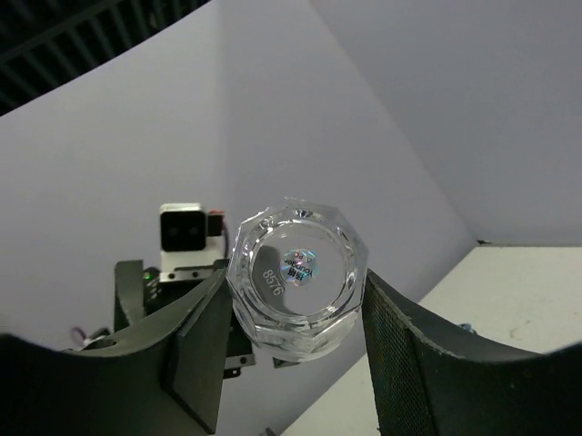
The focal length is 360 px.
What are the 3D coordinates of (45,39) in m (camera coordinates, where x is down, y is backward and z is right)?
(-1.009, -1.936, -1.387)

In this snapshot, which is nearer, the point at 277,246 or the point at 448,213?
the point at 277,246

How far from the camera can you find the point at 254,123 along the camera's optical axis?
0.863 meters

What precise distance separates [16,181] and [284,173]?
0.567 metres

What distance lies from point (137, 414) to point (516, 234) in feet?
3.162

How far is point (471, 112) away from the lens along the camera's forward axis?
73.3cm

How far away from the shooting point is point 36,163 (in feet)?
2.429

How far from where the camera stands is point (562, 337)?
1.741 feet

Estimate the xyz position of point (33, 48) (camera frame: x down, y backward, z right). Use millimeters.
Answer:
(-952, -1920, -1440)

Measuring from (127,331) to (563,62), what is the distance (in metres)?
0.691

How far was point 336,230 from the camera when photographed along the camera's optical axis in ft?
0.425

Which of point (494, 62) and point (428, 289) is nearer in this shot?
point (494, 62)

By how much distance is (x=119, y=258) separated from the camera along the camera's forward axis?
2.528 ft

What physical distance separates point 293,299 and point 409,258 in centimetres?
88.1

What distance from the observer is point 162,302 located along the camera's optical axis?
11.98 inches

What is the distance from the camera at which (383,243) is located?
3.065ft

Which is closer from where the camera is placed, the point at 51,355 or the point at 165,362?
the point at 51,355
